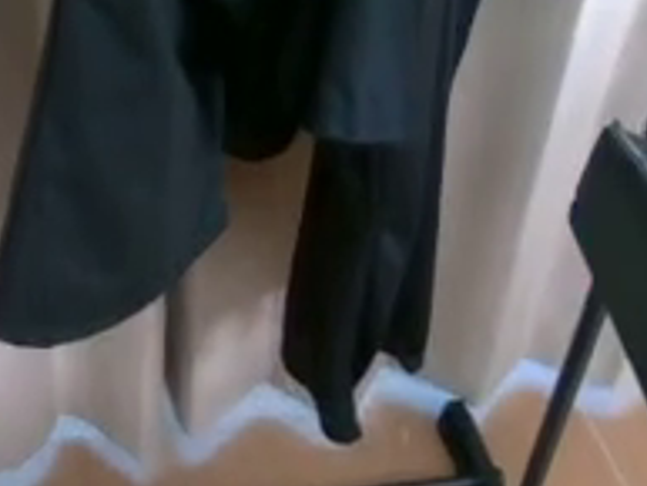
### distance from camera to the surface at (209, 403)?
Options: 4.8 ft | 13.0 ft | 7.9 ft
4.8 ft

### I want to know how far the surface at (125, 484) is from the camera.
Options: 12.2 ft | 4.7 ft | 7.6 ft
4.7 ft

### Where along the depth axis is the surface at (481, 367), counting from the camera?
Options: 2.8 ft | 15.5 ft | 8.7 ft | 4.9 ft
4.9 ft

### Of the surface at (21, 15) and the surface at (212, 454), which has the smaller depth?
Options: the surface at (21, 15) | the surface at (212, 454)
the surface at (21, 15)

